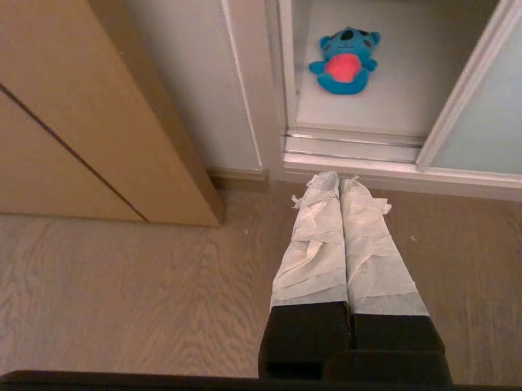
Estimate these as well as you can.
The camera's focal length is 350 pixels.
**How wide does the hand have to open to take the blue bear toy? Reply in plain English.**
The estimated width of the blue bear toy is 11.8 cm.

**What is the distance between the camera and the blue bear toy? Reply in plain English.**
From the viewpoint of this photo, the blue bear toy is 74.0 cm away.

